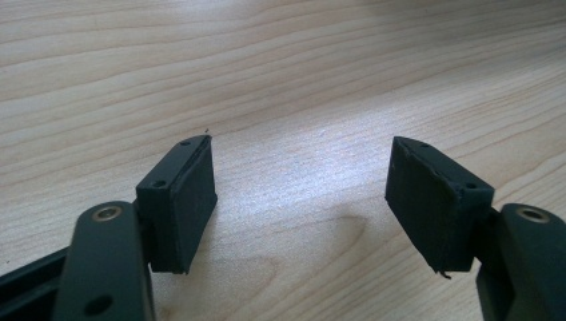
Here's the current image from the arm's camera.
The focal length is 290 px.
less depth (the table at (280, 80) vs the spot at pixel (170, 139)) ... The spot at pixel (170, 139)
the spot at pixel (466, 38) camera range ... 183 millimetres
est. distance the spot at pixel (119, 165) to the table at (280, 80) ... 80 millimetres
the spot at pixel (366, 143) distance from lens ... 132 millimetres
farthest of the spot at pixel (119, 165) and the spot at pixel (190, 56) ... The spot at pixel (190, 56)
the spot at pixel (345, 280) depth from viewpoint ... 103 millimetres
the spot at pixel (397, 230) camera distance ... 115 millimetres
